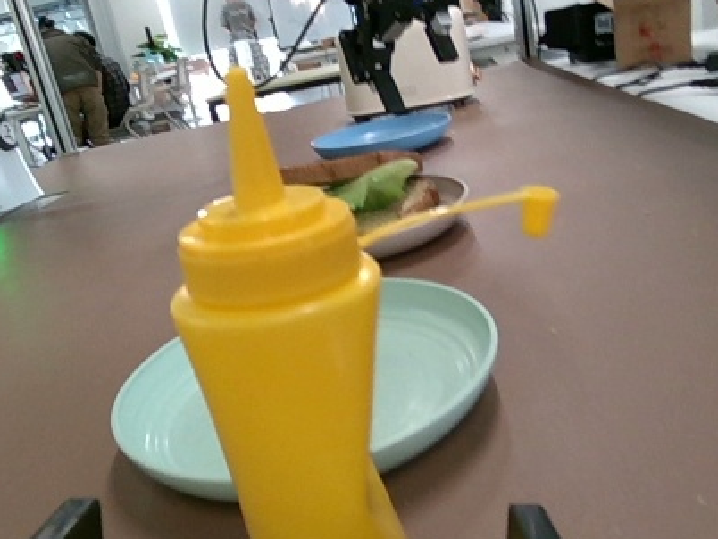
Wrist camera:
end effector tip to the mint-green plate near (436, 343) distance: 221 mm.
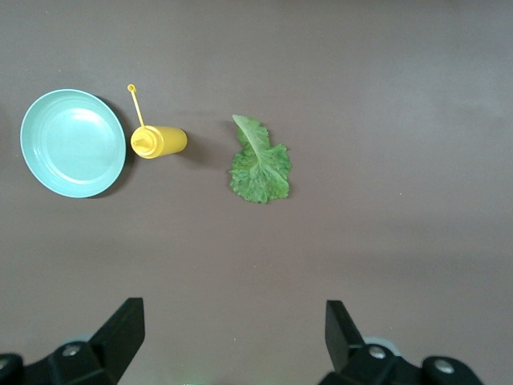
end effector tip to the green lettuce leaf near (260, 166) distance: 416 mm.
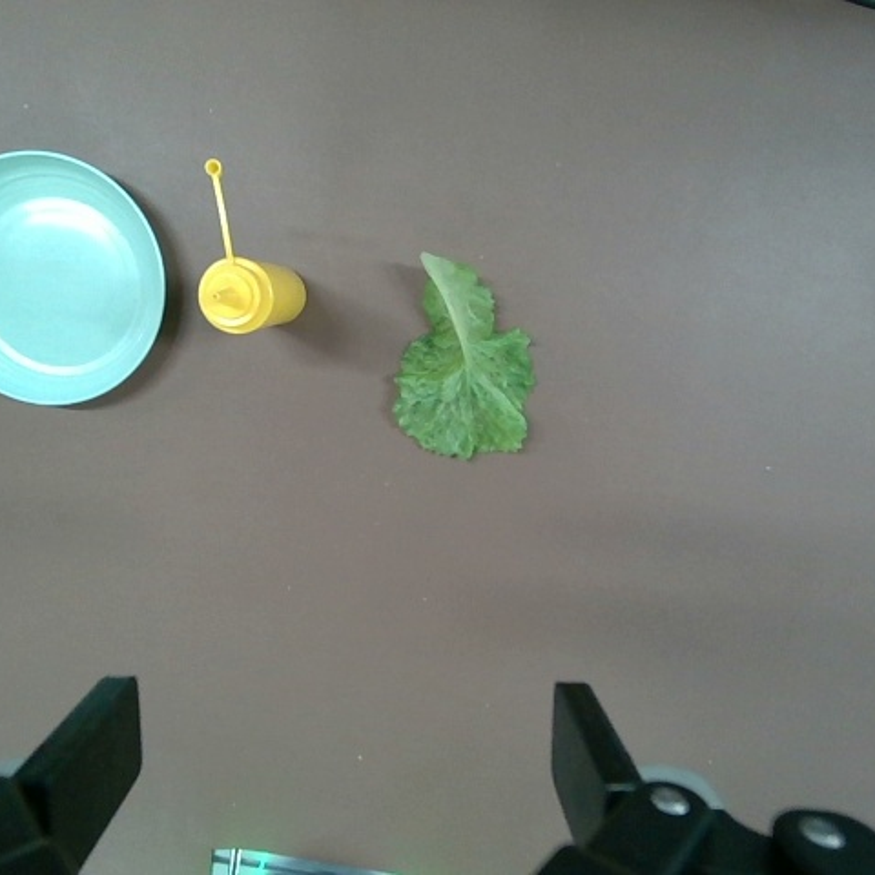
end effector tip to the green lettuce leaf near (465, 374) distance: 424 mm.
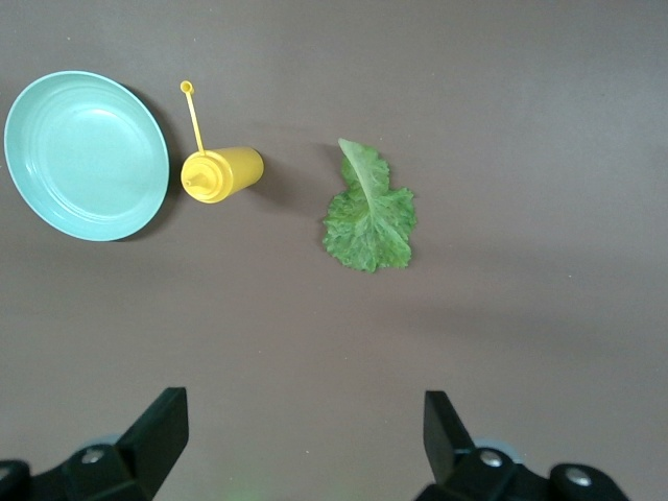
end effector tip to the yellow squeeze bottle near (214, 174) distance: 247 mm.
